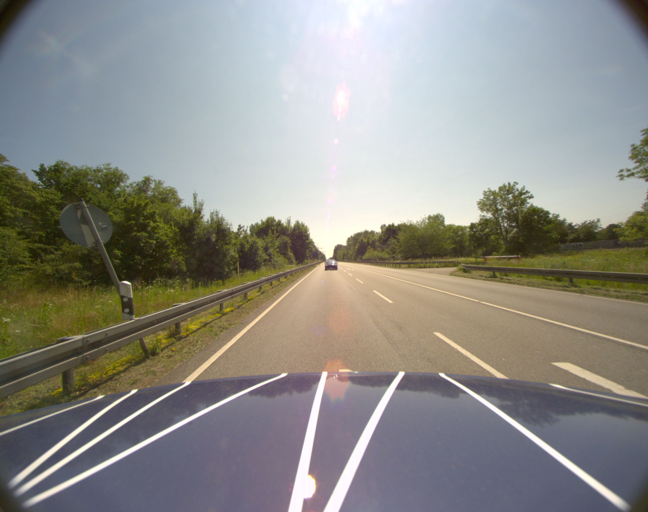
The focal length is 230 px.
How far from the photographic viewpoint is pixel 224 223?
17804mm

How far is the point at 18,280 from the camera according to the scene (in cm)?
1112

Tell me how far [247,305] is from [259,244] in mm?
16781

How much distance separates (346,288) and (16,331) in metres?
11.0

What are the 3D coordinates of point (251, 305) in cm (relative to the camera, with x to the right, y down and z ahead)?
(-266, 168, 815)

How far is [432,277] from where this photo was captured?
16793 millimetres

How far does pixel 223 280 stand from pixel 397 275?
46.0 ft

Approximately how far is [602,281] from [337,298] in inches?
368

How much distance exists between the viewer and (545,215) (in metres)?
30.8

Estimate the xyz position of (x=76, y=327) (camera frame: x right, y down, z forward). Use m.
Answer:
(-5.46, 1.50, 4.99)

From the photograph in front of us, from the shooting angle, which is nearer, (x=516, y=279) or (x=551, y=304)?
(x=551, y=304)

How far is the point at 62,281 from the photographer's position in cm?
1284

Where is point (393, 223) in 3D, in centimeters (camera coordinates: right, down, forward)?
(2222, -1148, 7418)

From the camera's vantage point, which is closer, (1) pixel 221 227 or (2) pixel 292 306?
(2) pixel 292 306

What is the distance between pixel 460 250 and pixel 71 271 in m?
68.9

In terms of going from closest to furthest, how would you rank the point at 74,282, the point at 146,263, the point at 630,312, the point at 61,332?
the point at 61,332 < the point at 630,312 < the point at 74,282 < the point at 146,263

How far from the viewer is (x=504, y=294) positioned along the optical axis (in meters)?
9.42

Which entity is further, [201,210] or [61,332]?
[201,210]

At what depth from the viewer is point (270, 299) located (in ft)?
30.2

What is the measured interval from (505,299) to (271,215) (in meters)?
57.8

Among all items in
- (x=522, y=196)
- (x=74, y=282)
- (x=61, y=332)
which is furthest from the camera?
(x=522, y=196)

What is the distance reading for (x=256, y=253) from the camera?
2253cm

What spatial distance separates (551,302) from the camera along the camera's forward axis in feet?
24.5
